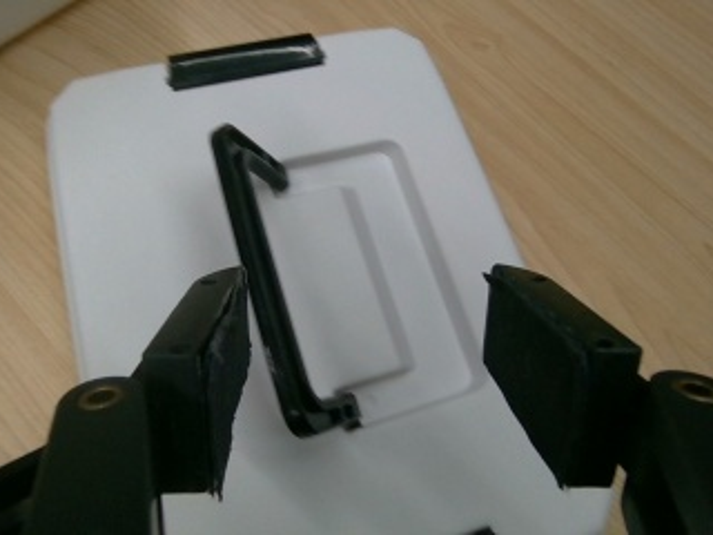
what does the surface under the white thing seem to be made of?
it looks like light wood or a wood-effect material.
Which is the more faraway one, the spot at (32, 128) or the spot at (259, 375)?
spot at (32, 128)
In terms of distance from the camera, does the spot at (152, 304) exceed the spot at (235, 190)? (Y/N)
Y
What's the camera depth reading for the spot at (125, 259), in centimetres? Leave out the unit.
17.9
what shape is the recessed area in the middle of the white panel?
a rectangle with rounded corners
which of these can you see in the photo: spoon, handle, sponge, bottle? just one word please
handle
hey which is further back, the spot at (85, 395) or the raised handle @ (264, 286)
raised handle @ (264, 286)
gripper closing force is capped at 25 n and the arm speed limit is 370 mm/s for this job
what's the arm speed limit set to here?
the arm speed limit is 370 mm/s.
